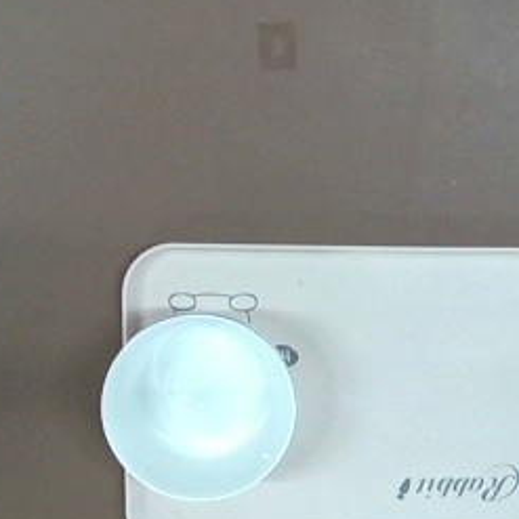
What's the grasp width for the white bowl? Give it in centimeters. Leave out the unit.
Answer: 11.9
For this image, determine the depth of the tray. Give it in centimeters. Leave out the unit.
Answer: 55.8
